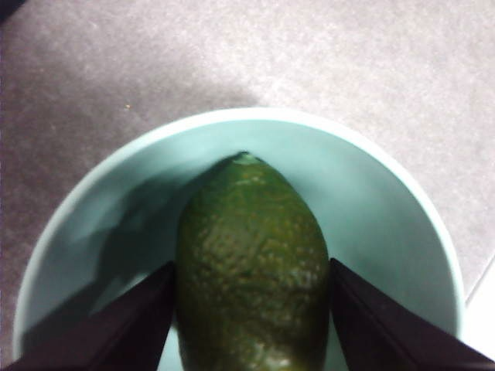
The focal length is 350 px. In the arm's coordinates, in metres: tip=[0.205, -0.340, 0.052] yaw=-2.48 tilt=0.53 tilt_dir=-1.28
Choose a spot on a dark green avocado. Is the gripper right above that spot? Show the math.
Dark green avocado: pixel (251, 263)
Going straight down, the gripper lands at: (256, 270)
Offset right in the picture ≈ -0.009 m
Offset up in the picture ≈ 0.005 m
Picture right, in the arm's axes = (cos(yaw), sin(yaw)) = (cos(-2.48), sin(-2.48)) = (-0.789, -0.614)
Picture up, in the arm's axes = (-sin(yaw), cos(yaw)) = (0.614, -0.789)
Move = offset right × picture right + offset up × picture up = -0.009 × (-0.789, -0.614) + 0.005 × (0.614, -0.789) = (0.010, 0.002) m
Goal = tip + move = (0.205, -0.340) + (0.010, 0.002) = (0.215, -0.338) m
Distance to move = √(0.010² + 0.002²) = 0.010 m
Lined up (within 0.02 m)? 0.010 < 0.02, so yes
